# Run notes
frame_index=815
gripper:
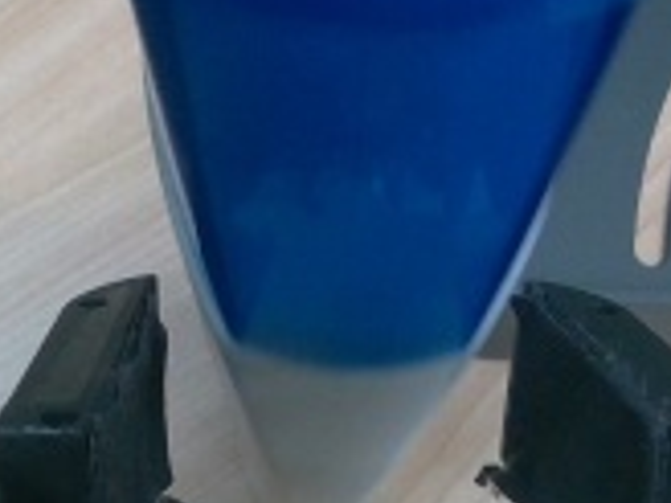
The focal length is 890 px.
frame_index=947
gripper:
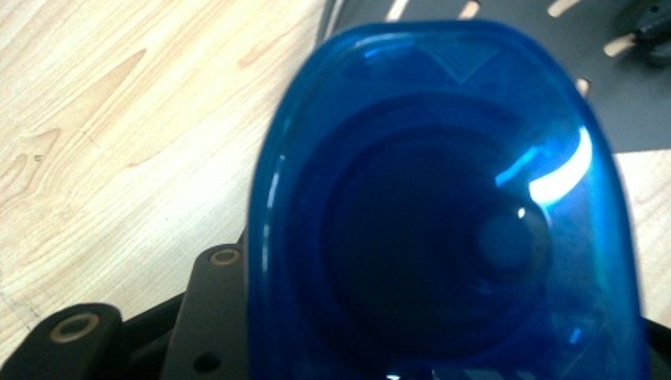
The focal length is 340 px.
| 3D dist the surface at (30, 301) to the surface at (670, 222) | 366 mm. |
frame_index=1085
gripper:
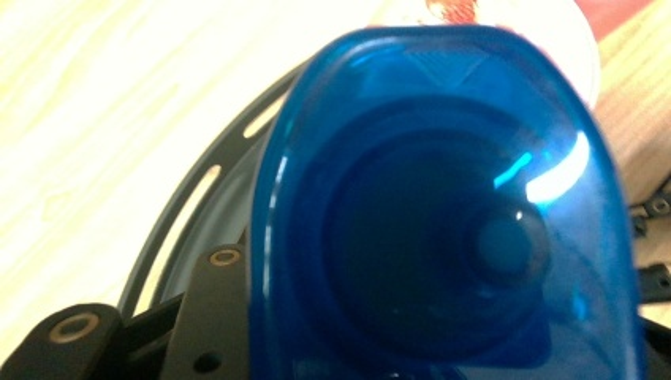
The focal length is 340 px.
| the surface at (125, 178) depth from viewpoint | 206 mm. |
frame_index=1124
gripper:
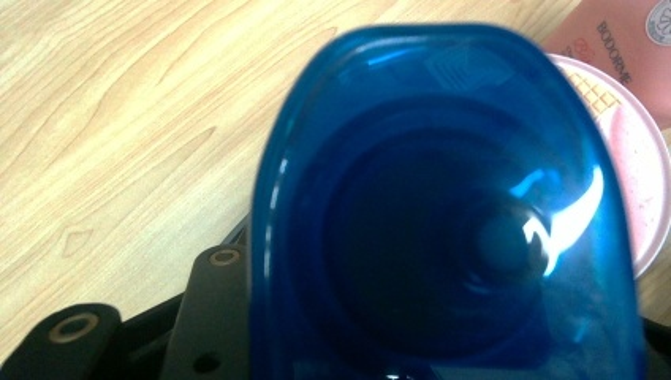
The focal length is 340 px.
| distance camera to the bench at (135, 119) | 210 mm. |
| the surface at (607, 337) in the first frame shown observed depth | 93 mm. |
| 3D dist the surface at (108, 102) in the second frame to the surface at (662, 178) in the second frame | 332 mm. |
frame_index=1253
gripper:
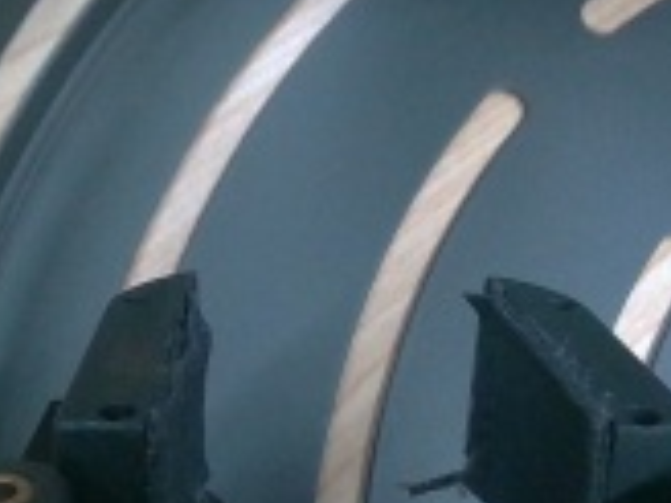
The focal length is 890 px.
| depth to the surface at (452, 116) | 168 mm. |
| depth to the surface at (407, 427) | 147 mm. |
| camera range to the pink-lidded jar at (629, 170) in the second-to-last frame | 126 mm. |
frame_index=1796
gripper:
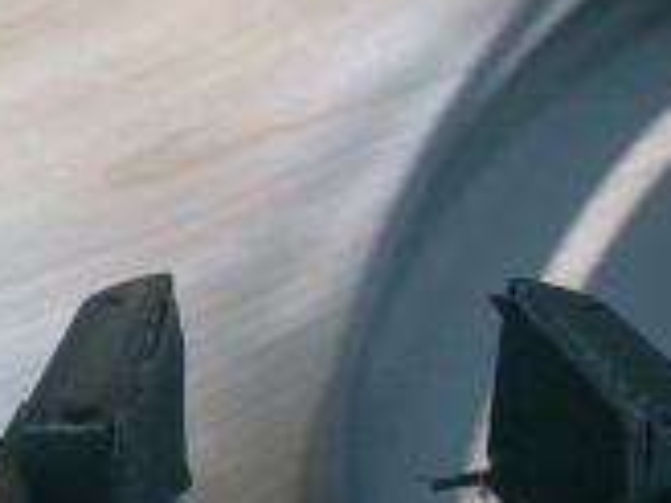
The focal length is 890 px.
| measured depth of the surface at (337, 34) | 186 mm. |
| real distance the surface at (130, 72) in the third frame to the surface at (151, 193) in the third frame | 82 mm. |
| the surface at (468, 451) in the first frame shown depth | 197 mm. |
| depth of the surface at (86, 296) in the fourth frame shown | 192 mm. |
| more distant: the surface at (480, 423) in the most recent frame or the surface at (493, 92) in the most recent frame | The surface at (493, 92) in the most recent frame. |
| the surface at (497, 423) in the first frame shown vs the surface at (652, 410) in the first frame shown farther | The surface at (497, 423) in the first frame shown. |
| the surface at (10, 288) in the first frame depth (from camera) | 206 mm. |
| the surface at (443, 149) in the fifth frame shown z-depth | 165 mm. |
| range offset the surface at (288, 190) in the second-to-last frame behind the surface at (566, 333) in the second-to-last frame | 71 mm. |
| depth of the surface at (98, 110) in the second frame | 212 mm. |
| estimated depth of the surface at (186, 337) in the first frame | 204 mm. |
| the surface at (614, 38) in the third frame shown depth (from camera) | 210 mm. |
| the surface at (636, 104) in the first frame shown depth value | 232 mm. |
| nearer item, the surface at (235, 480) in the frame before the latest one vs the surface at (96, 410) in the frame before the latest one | The surface at (96, 410) in the frame before the latest one. |
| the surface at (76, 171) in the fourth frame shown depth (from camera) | 204 mm. |
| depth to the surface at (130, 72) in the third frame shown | 217 mm. |
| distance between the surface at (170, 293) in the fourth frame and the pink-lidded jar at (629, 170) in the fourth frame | 221 mm. |
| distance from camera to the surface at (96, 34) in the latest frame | 179 mm. |
